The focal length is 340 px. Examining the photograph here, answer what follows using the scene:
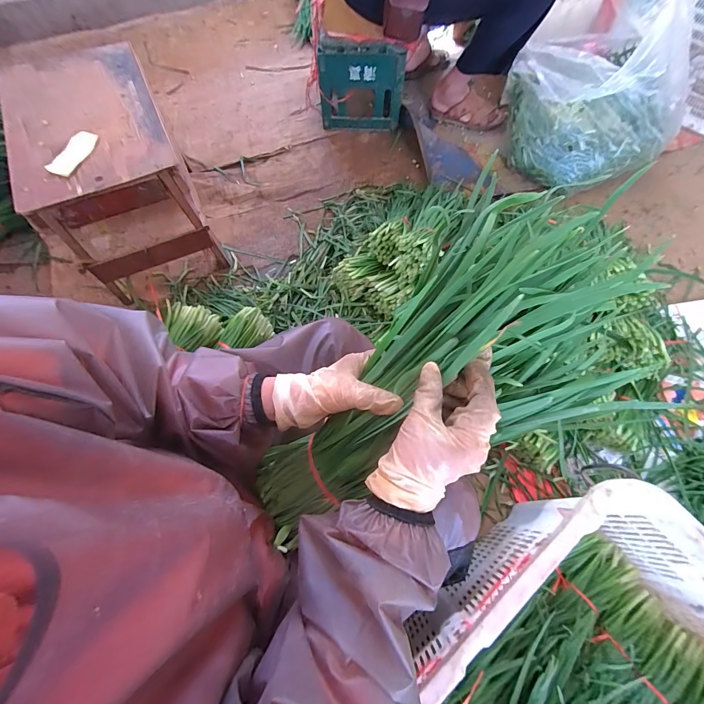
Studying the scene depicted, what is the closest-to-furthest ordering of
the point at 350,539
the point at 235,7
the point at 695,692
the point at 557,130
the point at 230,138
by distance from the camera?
the point at 350,539 < the point at 695,692 < the point at 557,130 < the point at 230,138 < the point at 235,7

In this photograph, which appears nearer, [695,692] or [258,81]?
[695,692]

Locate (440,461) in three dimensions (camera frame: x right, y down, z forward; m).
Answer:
(0.068, 0.084, 0.261)

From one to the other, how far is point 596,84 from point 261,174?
1001mm

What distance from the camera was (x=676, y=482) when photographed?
0.743m

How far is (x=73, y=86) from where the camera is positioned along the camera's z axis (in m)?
0.756

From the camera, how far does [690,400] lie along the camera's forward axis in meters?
0.833

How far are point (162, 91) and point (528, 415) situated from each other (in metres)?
1.557

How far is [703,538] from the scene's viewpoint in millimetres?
439

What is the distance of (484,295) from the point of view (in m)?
0.304

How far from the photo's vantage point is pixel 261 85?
1221mm

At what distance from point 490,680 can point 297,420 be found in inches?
19.30

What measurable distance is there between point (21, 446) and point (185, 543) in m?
0.100

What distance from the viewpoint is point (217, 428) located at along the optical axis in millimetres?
328

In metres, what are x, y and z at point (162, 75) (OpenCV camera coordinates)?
(-0.669, -0.977, 1.198)

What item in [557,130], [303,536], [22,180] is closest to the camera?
[303,536]

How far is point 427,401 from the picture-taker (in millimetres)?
283

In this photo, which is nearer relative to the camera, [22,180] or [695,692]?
[695,692]

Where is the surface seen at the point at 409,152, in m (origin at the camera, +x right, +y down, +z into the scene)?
(0.196, -0.679, 1.145)

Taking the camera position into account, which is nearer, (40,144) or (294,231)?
(40,144)

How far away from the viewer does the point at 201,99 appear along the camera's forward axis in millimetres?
1178

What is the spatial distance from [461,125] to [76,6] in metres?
1.329

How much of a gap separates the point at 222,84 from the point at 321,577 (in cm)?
154.5
